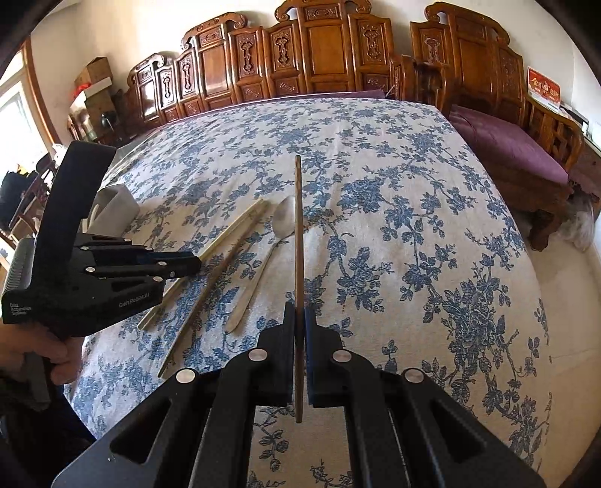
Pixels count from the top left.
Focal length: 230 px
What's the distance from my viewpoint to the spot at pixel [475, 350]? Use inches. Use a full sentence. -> The camera's distance to the spot at pixel [475, 350] comes out to 4.8 inches.
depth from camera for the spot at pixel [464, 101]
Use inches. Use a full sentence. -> Seen from the camera, the spot at pixel [464, 101] lies at a depth of 30.7 inches.
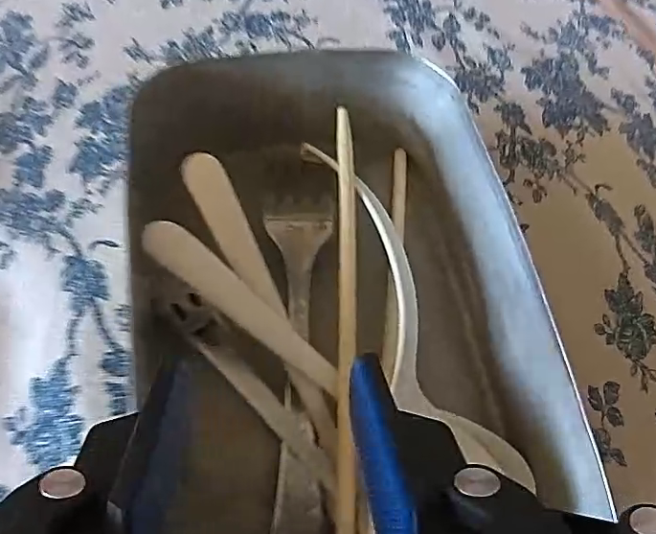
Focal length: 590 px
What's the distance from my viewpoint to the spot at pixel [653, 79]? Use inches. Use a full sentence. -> The camera's distance to the spot at pixel [653, 79] comes out to 13.0 inches.
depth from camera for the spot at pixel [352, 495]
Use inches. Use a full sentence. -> Seen from the camera, the spot at pixel [352, 495] lies at a depth of 7.0 inches.
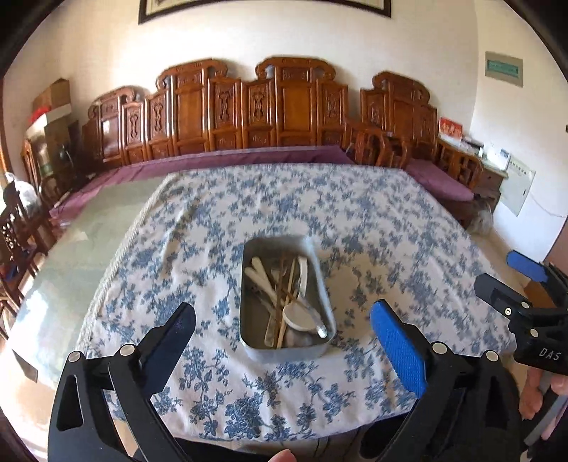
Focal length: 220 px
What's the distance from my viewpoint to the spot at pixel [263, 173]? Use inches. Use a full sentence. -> The camera's distance to the spot at pixel [263, 173] comes out to 29.0 inches.
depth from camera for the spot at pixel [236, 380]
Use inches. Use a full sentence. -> Seen from the camera, the spot at pixel [236, 380] lies at a depth of 9.9 inches.
